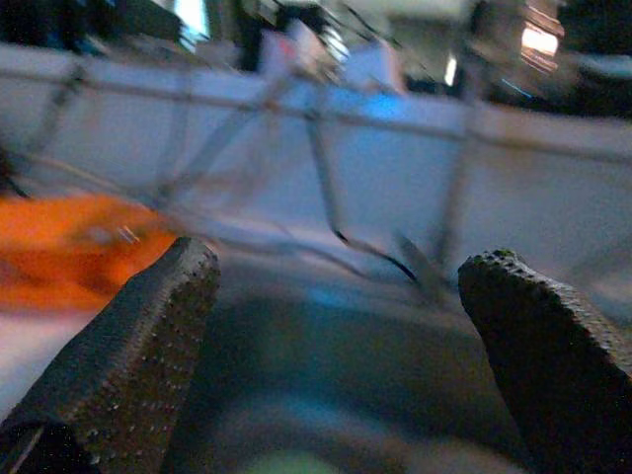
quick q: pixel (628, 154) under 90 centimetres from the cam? Yes.
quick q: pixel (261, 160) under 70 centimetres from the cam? Yes.
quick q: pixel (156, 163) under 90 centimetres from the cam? Yes.
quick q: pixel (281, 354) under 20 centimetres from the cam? No.
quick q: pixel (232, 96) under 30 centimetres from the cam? No.
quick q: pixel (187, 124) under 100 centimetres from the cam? Yes.
